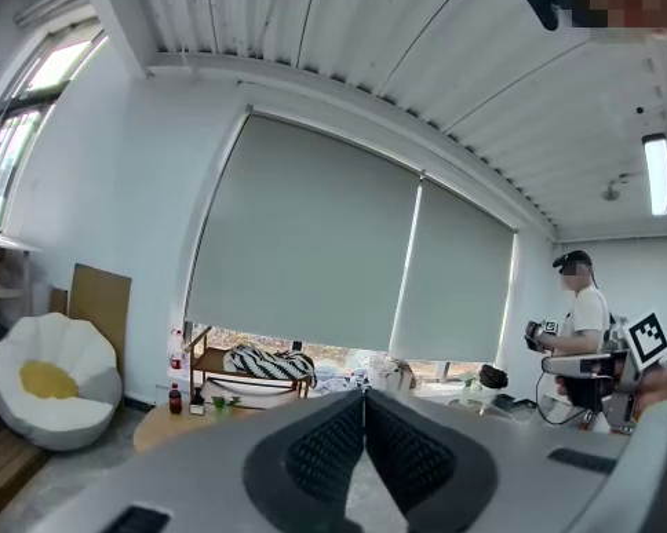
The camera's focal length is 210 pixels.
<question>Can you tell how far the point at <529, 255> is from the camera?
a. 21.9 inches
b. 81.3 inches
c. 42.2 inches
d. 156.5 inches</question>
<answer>b.</answer>
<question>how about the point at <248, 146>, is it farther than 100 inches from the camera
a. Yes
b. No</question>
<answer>b.</answer>
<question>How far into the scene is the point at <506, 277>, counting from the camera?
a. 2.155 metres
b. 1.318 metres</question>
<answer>a.</answer>
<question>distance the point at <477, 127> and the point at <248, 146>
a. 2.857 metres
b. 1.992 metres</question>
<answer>b.</answer>
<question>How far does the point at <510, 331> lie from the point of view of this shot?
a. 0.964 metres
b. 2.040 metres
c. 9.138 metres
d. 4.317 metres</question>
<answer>b.</answer>
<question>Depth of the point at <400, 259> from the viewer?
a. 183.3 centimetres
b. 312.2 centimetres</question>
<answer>a.</answer>
